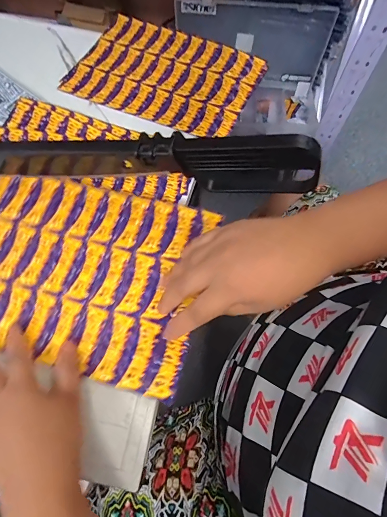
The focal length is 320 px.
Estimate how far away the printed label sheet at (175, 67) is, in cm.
47.7
